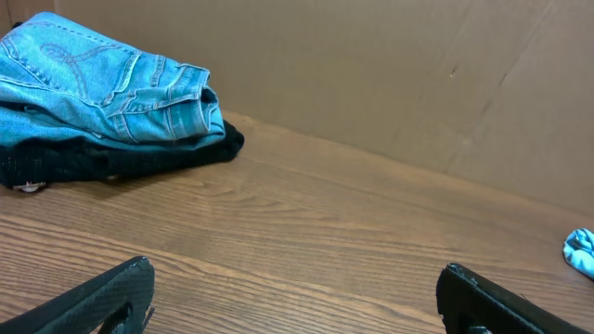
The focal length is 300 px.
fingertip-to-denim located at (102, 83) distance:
41.1 centimeters
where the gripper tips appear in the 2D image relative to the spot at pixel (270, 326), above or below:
above
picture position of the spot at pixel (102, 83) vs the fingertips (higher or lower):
higher
